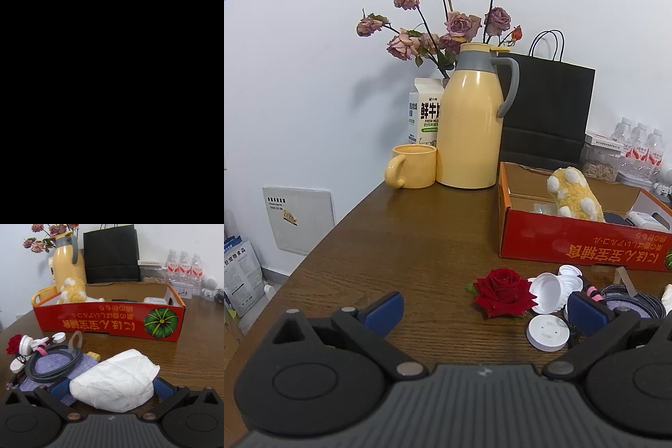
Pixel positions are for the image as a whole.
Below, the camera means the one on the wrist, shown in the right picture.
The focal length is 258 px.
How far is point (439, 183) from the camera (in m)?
0.557
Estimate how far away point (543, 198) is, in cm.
52.9
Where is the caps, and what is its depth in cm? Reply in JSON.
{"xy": [548, 310], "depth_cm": 24.3}
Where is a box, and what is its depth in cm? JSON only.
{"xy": [591, 241], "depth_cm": 31.4}
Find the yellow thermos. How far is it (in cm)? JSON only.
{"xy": [471, 120], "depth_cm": 47.4}
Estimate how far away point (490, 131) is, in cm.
49.6
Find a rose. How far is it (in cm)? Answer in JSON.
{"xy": [503, 291], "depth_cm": 23.4}
